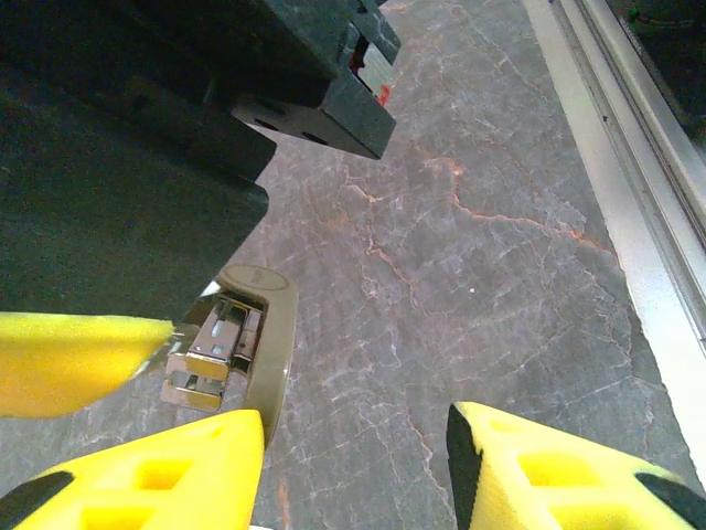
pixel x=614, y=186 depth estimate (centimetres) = 24.4
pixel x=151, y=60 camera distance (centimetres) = 7.1
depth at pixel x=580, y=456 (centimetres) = 6.8
